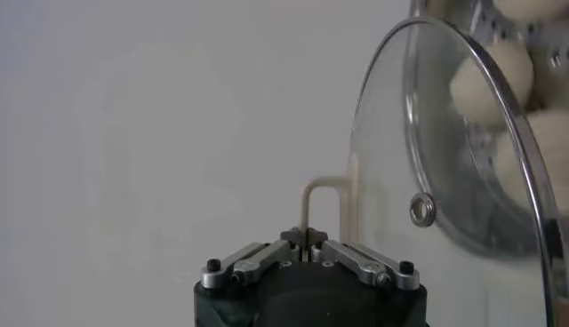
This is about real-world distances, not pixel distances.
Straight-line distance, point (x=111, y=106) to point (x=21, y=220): 28.2 centimeters.
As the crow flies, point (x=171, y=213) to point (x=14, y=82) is 39.7 centimeters.
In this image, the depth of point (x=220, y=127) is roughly 53.6 centimeters.
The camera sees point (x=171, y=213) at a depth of 54.5 centimeters.
